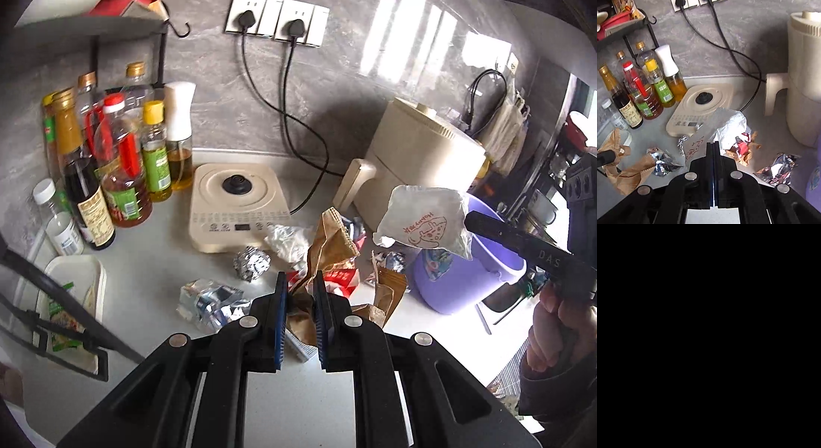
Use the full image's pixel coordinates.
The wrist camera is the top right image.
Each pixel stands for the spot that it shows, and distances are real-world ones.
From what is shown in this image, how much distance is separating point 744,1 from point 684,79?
363mm

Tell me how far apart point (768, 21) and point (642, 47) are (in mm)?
410

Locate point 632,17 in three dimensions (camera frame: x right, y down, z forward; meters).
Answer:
(-0.273, -0.329, 0.409)

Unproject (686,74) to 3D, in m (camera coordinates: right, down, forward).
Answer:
(-0.088, -0.144, 0.569)

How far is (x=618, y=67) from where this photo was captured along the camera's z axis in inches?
18.66

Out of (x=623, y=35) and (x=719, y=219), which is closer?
(x=719, y=219)

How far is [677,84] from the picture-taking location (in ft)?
1.717

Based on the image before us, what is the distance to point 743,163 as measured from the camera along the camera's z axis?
0.960 feet

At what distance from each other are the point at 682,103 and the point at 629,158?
0.251 metres

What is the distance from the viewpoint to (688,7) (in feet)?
1.216

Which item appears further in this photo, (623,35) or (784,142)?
(623,35)

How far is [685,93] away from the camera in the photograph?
21.69 inches

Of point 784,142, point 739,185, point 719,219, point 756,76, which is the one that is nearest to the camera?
point 739,185

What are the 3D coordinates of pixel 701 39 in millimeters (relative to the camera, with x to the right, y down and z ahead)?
(-23, -229, 444)

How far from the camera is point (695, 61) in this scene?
512mm

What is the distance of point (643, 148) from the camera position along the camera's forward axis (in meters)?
0.424

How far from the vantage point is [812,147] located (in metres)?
0.279

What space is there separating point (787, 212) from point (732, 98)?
0.453 metres

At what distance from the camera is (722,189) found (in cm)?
7.2

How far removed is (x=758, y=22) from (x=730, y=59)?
15.6 centimetres

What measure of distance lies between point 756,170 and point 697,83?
1.259 ft

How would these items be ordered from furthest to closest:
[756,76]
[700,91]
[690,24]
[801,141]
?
1. [700,91]
2. [756,76]
3. [690,24]
4. [801,141]

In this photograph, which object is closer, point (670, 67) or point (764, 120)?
point (764, 120)
